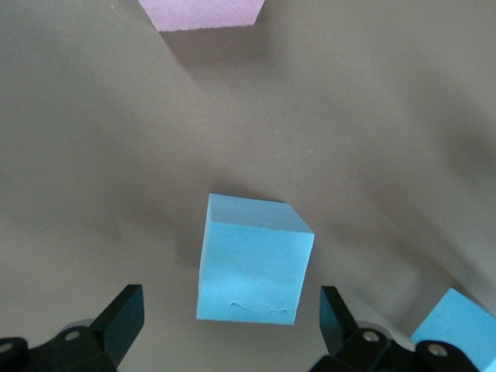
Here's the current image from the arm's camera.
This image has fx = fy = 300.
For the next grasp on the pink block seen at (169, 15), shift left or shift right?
left

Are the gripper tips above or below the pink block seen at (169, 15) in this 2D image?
below

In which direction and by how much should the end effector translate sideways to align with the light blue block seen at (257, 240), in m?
right by 0.014 m

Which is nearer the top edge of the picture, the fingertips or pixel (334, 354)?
the fingertips

